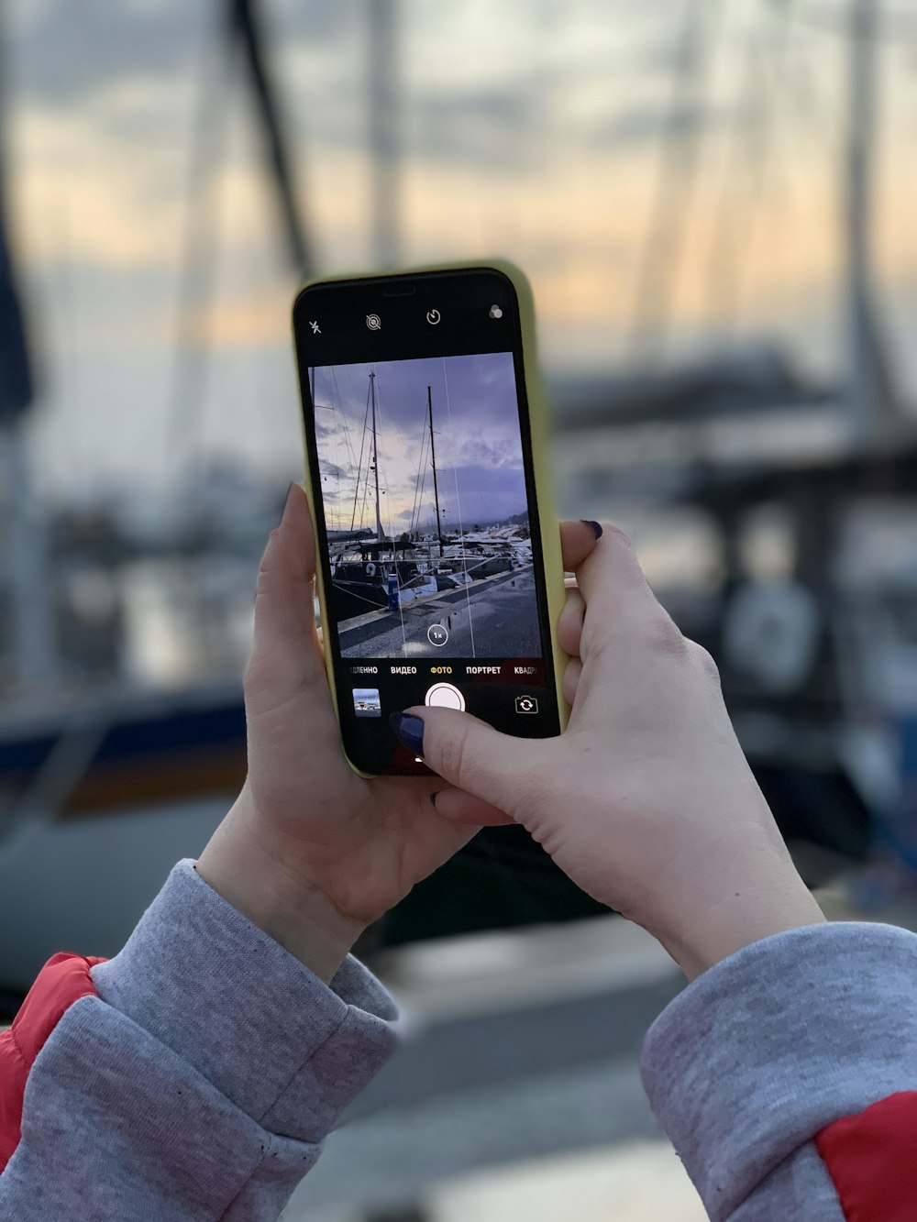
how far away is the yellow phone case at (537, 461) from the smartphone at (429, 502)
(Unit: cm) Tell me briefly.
Somewhere around 3.7 cm.
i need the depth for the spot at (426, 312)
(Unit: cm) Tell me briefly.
58.7 cm, roughly.
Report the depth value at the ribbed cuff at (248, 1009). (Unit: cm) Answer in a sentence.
It's 58.2 cm away.
